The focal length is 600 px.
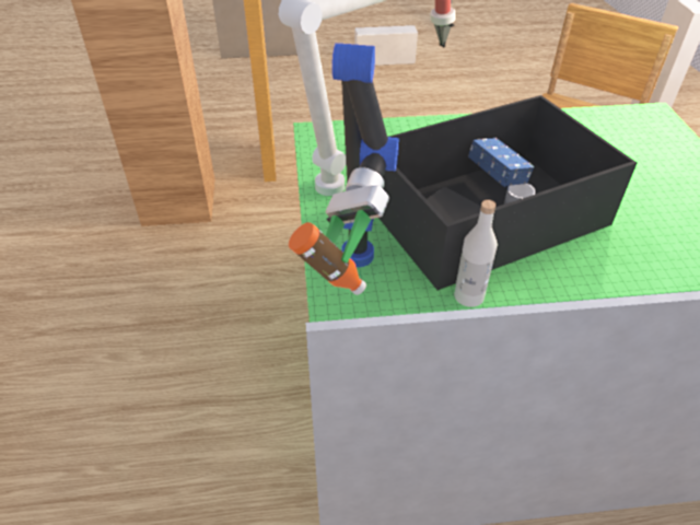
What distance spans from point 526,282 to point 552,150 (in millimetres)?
520

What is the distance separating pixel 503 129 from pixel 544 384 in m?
0.90

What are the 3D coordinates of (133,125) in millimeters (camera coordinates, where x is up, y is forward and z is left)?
(540, 2370, 850)

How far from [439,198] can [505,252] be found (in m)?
0.28

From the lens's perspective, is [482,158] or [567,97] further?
[567,97]

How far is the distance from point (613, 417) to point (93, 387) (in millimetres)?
1672

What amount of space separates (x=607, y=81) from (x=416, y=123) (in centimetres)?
96.2

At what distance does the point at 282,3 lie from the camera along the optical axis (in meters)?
1.42

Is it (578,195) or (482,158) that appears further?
(482,158)

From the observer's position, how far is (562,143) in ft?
5.99

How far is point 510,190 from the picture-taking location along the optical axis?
1.76 meters

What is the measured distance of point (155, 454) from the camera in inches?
76.15

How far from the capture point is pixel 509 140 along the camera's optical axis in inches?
75.33

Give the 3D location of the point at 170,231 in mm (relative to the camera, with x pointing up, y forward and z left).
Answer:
(140, 2708, 809)

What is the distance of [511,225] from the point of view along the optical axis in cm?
152.7

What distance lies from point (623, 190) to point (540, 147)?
0.34 metres

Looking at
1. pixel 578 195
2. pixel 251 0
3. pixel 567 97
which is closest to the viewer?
pixel 578 195

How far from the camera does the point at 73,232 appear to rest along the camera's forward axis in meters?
2.70

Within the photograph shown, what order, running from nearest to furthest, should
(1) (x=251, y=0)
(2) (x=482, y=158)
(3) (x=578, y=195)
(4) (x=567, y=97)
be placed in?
1. (3) (x=578, y=195)
2. (2) (x=482, y=158)
3. (1) (x=251, y=0)
4. (4) (x=567, y=97)

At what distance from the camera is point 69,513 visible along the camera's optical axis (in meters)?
1.80

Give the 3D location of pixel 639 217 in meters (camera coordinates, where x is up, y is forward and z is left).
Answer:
(0.134, 1.784, -0.857)

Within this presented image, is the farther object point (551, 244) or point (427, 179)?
point (427, 179)

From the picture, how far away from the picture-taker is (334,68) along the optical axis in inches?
43.84
